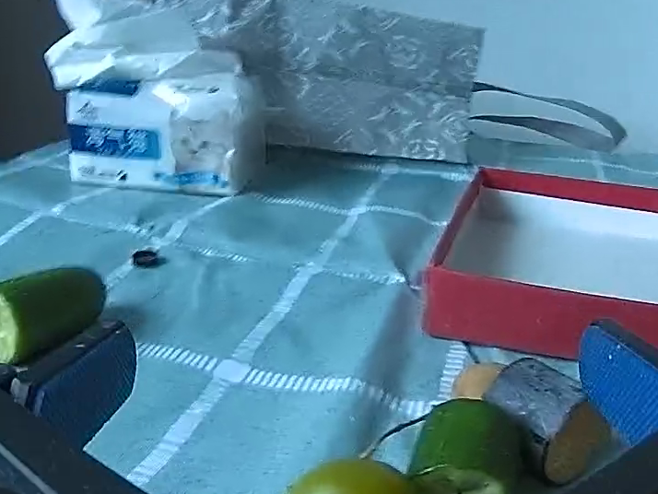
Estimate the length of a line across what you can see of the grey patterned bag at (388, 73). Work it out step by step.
True size ≈ 11.9 cm
Edges: (374, 155), (400, 14)
Size in the image = √((400 − 374)² + (155 − 14)²) = 143 px
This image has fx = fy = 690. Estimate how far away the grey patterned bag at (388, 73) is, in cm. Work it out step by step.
Depth = focal length × true size / size in the image = 690 × 11.9 / 143 = 57.4 cm
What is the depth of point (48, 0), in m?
0.955
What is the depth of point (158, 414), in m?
0.238
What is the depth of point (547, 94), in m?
0.840
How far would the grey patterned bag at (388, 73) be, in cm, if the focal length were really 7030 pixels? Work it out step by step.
Depth = focal length × true size / size in the image = 7030 × 11.9 / 143 = 585.0 cm
